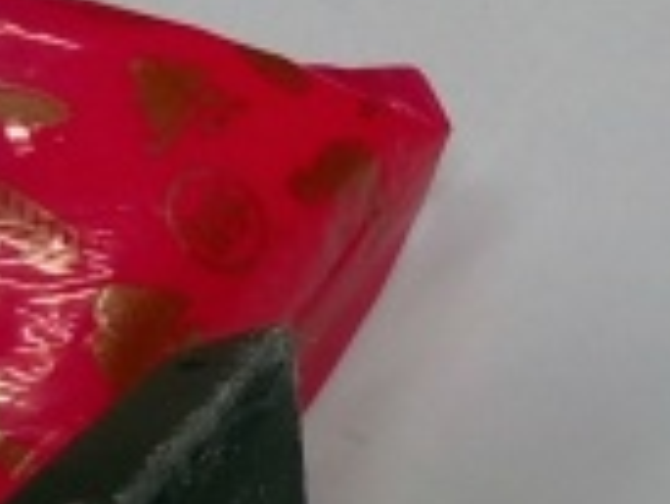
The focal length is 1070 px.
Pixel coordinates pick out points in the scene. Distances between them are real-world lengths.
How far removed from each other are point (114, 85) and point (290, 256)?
2.8 cm

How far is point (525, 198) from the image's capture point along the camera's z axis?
19.6 cm

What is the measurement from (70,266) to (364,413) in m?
0.062

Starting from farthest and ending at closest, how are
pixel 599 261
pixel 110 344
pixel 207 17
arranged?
pixel 207 17 → pixel 599 261 → pixel 110 344

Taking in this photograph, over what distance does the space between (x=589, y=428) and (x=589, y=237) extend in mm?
40

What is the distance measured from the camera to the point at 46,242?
0.123 meters

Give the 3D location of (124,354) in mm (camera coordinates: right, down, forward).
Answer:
(-22, 11, 122)

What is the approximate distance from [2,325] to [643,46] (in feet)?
0.493

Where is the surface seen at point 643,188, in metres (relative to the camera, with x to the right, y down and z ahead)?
(0.057, -0.012, 0.195)

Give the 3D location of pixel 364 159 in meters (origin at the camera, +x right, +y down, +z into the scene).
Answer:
(0.005, -0.013, 0.153)

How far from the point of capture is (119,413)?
0.279 feet

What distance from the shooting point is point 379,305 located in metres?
0.184

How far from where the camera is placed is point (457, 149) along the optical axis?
8.14 inches

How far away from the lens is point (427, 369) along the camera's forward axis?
0.175m

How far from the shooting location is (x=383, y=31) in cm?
23.2

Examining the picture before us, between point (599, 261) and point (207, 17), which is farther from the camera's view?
point (207, 17)

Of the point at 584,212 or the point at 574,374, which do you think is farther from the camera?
the point at 584,212

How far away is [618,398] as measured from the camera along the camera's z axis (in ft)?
0.543

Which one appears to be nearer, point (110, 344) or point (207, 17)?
point (110, 344)

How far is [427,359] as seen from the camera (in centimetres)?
17.6

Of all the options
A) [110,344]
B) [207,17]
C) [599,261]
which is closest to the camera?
[110,344]
